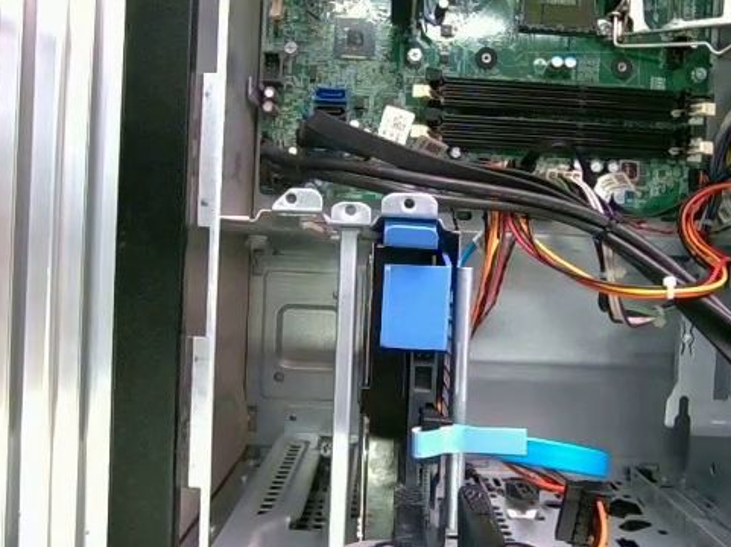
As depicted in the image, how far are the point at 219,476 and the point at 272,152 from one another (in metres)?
0.152

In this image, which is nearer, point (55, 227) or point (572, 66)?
point (572, 66)

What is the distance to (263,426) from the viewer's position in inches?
13.44

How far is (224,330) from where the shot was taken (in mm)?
288

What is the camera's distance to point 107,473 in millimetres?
173

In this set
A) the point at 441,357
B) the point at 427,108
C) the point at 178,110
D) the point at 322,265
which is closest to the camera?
the point at 178,110

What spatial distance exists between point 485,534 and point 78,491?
308 mm

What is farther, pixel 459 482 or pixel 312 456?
pixel 312 456

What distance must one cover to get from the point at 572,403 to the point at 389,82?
0.208 metres

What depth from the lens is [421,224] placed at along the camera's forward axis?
18.5 centimetres

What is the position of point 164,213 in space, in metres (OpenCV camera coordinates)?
(-0.055, -0.017, 0.170)

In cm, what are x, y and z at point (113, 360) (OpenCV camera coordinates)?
(-7.0, 2.4, 17.2)

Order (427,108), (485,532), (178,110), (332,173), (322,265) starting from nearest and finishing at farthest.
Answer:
1. (485,532)
2. (178,110)
3. (332,173)
4. (427,108)
5. (322,265)

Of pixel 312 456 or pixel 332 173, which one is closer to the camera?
pixel 332 173

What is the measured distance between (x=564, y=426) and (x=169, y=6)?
11.44 inches

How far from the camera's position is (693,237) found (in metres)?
0.280

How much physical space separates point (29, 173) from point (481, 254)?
0.258m

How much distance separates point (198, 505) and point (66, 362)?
8.30 inches

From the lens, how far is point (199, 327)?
0.178 meters

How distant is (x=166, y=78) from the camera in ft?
0.556

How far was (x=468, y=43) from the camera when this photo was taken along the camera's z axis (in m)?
0.321

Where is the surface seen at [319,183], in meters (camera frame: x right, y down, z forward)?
(-0.023, -0.047, 0.315)

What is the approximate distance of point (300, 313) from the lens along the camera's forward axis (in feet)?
1.121
